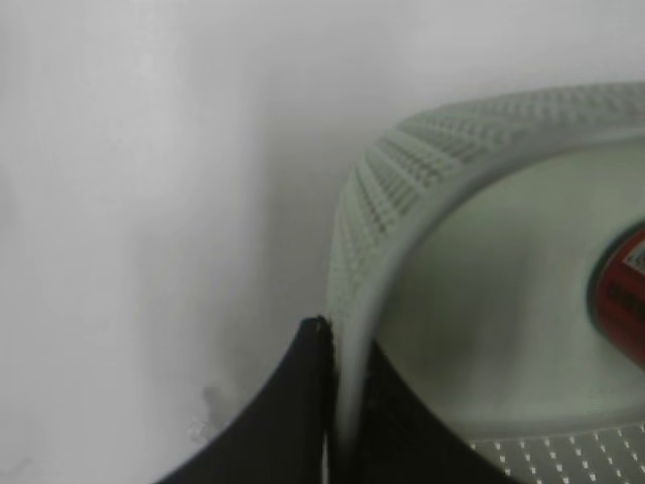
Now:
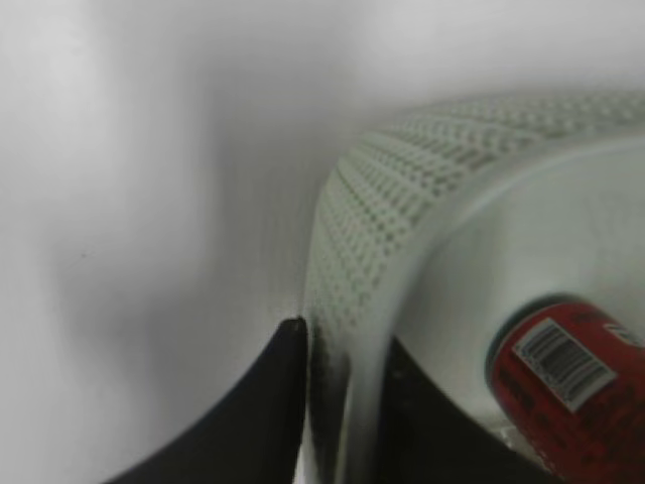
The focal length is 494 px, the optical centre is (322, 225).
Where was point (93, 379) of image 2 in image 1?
out of view
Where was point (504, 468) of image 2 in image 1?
on the gripper
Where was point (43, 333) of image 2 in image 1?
out of view
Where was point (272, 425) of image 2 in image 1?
on the gripper
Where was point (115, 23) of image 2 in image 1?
out of view
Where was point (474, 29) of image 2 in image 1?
out of view
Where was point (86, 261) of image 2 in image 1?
out of view
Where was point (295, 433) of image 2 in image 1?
on the gripper
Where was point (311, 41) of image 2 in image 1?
out of view
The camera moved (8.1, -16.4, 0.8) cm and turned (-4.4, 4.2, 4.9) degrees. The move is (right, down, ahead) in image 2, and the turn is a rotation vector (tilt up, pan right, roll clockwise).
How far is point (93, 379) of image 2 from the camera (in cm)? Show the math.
In image 1: out of view, so can't triangulate
Estimated depth ~ 15.5 cm
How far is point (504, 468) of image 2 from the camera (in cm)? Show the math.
In image 1: it moves with the camera, so can't triangulate
Estimated depth ~ 6.4 cm
